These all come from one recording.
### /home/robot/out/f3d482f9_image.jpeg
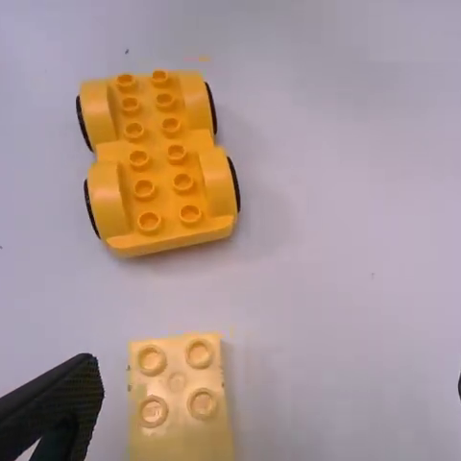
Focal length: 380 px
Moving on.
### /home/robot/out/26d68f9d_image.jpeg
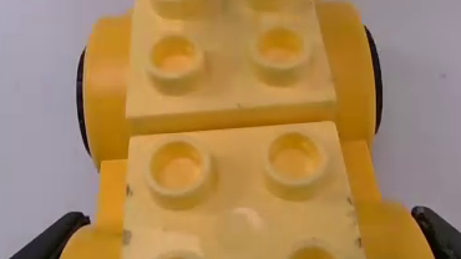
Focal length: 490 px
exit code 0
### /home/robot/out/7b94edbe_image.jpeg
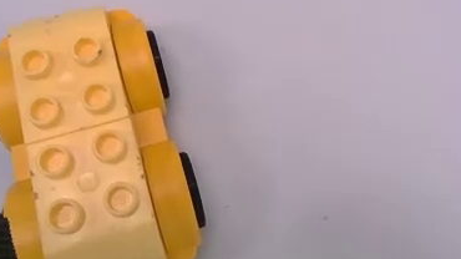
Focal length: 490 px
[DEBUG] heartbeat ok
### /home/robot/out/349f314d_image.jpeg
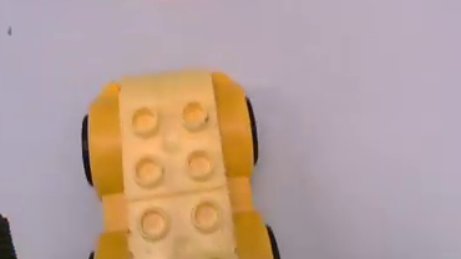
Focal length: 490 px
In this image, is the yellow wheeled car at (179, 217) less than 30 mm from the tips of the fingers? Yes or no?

No.

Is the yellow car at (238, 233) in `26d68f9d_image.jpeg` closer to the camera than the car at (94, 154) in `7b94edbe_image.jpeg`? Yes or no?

Yes.

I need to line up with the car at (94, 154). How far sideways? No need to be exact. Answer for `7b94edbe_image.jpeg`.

Left by 45 mm.

